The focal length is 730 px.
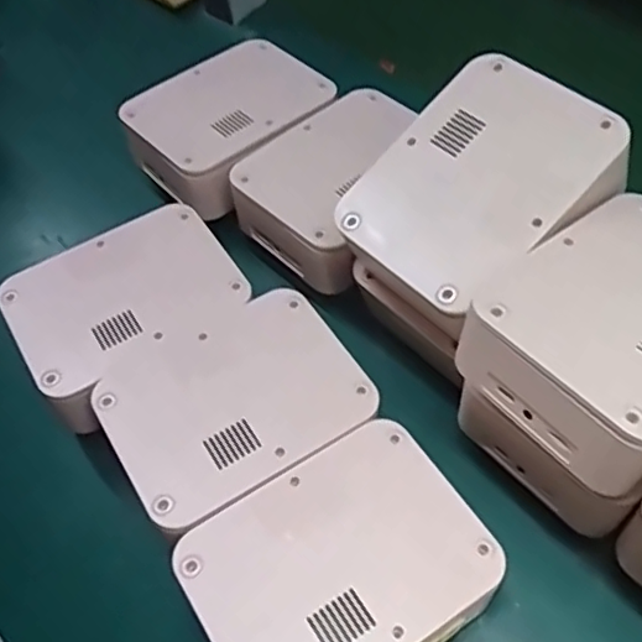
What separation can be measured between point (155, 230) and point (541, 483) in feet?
0.875

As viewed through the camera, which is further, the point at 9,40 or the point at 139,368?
the point at 9,40

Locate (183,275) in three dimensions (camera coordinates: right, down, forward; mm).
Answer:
(-80, -27, 429)

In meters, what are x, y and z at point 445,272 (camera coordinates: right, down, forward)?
(0.059, -0.023, 0.343)

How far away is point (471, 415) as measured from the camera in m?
0.363

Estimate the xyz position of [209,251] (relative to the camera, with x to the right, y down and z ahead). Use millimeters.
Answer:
(-66, -41, 435)

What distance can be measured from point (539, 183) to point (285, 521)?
199mm

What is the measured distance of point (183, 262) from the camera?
1.415 feet

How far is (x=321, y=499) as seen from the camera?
34.4cm

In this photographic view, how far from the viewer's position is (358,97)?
0.487m

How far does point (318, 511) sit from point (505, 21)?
57.7 cm

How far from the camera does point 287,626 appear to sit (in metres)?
0.311

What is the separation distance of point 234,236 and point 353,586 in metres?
0.256

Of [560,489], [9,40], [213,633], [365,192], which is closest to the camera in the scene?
[213,633]

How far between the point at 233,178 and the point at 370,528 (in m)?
0.228

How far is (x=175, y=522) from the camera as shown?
341 mm

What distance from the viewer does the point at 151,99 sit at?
50.2 centimetres

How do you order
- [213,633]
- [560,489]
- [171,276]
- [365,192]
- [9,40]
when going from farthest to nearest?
[9,40] → [171,276] → [365,192] → [560,489] → [213,633]

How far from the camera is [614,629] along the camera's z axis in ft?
1.121

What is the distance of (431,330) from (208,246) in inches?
5.54

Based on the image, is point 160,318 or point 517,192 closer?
point 517,192

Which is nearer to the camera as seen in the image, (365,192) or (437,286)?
(437,286)

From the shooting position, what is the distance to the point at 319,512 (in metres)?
0.340
